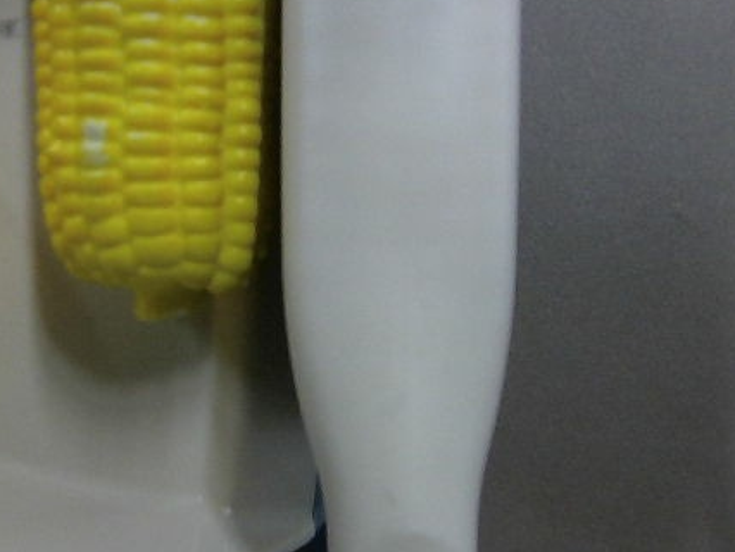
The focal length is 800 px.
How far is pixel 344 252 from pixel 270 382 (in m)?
0.080

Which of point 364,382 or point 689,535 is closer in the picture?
point 364,382

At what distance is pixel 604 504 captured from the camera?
7.70 inches

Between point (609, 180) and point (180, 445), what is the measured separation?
4.85 inches

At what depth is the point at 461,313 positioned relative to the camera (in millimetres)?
122

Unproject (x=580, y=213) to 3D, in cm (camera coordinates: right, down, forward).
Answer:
(5.2, -1.5, 19.8)

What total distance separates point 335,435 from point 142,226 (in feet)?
0.176

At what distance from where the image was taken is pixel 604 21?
200mm

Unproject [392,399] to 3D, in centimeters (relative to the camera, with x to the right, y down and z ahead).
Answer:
(0.4, 1.8, 11.9)

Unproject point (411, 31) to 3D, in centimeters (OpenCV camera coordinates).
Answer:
(0.7, -3.7, 11.9)

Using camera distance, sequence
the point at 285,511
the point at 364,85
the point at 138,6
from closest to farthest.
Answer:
the point at 364,85, the point at 138,6, the point at 285,511

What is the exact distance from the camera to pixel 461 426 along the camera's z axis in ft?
0.399

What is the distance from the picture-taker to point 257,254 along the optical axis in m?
0.156

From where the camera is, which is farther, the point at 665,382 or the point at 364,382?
the point at 665,382

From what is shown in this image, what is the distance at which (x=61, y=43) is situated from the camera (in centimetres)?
14.5

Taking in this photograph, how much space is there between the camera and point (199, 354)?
0.193m

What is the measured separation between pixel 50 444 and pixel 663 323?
0.498 ft

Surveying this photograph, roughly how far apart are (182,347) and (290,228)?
81 mm

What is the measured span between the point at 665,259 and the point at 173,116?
0.402 ft

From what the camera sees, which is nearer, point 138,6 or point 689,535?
point 138,6

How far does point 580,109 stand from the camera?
0.199 m

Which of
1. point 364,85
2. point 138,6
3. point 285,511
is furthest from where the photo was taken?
point 285,511

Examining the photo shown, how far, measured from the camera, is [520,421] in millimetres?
197
